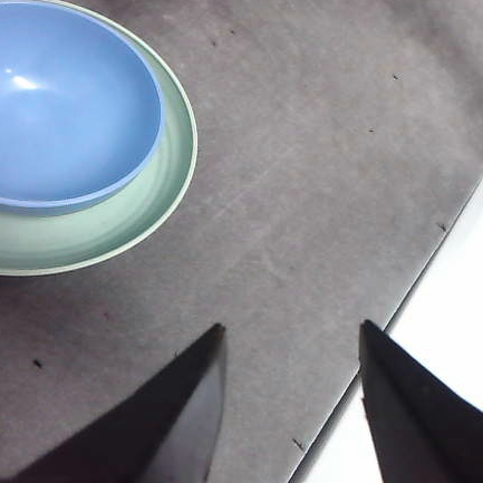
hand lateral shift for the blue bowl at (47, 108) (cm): left by 15.5
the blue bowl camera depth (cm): 31.6
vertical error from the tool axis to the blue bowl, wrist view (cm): up by 2.3
